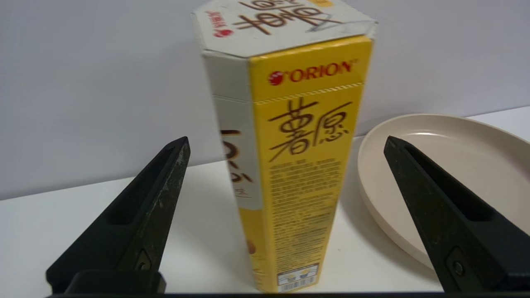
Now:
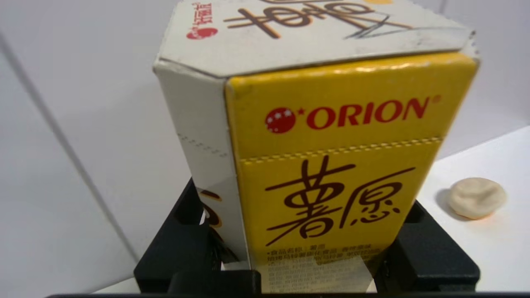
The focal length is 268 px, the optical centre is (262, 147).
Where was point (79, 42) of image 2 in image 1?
out of view
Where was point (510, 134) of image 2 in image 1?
out of view
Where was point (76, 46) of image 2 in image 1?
out of view
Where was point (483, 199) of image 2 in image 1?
out of view
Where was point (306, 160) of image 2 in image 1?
moved
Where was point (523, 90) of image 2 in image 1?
out of view
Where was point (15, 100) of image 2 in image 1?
out of view
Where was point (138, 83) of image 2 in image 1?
out of view
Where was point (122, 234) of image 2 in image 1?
hidden
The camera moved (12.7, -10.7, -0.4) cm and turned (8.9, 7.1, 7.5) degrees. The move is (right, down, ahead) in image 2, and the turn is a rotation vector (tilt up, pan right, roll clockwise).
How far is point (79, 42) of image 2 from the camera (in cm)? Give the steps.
Match in image 1: out of view, so can't triangulate
Estimated depth: about 19.1 cm
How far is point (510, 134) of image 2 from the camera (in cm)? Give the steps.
Match in image 1: out of view, so can't triangulate
Estimated depth: about 50.3 cm
